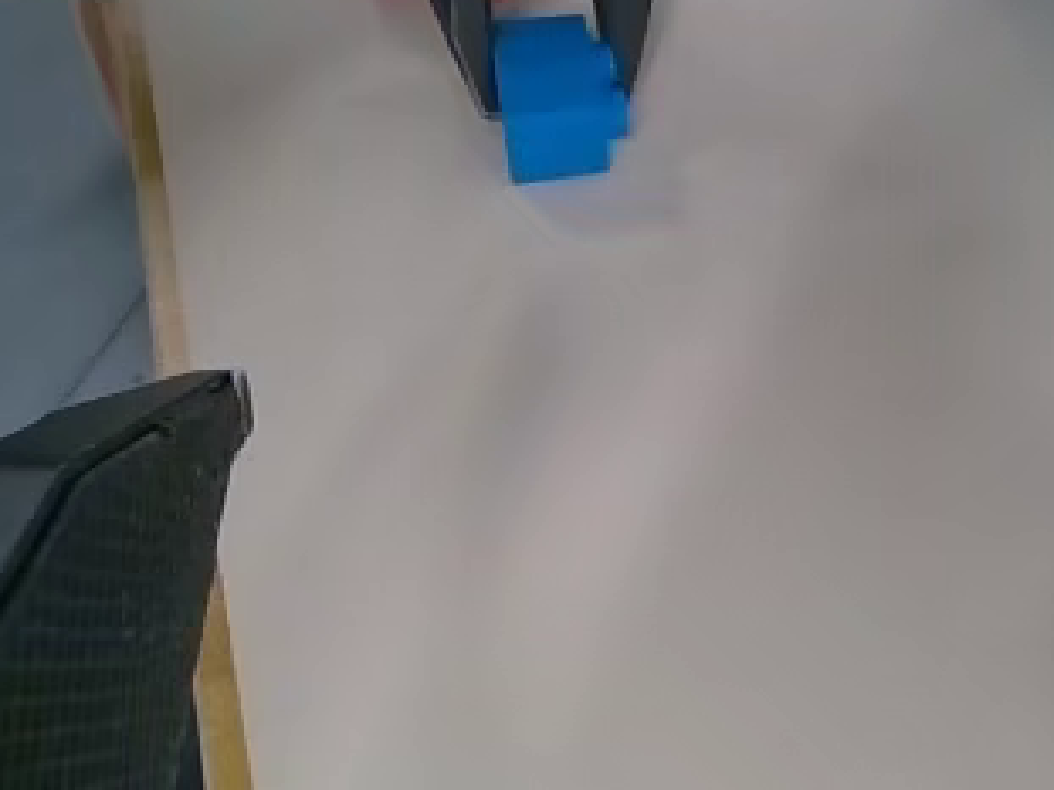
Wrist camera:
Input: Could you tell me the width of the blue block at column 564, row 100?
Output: 2.2 cm wide.
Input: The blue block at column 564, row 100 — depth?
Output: Close to 24.5 cm.
